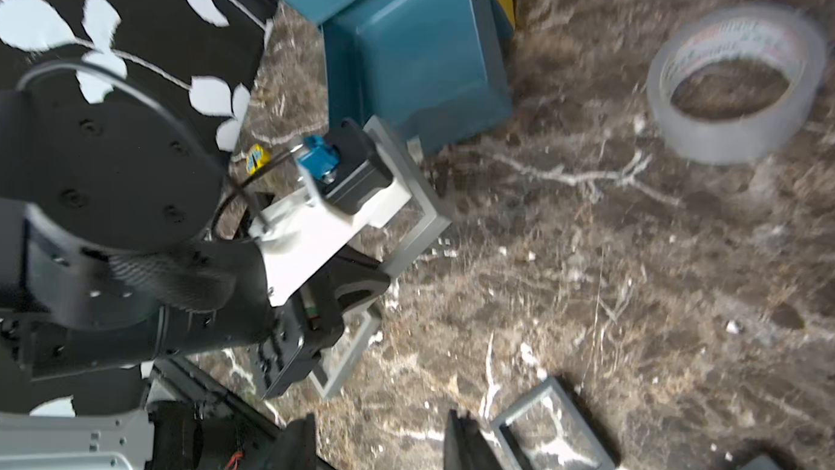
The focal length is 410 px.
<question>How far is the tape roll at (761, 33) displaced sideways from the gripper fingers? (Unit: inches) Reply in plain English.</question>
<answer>Approximately 11.1 in to the right.</answer>
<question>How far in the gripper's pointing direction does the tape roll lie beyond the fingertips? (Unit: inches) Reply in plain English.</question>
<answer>Around 10.2 in forward.</answer>
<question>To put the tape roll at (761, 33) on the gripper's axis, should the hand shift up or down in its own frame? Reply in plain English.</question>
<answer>It's up in the gripper's frame.</answer>
